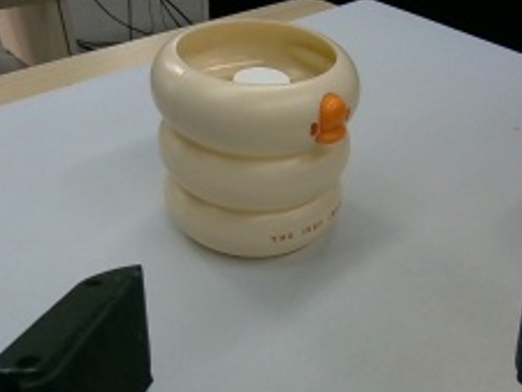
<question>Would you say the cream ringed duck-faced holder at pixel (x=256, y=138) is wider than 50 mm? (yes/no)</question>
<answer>Yes.</answer>
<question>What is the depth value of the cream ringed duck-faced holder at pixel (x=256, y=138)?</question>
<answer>Maybe 22.0 cm.</answer>
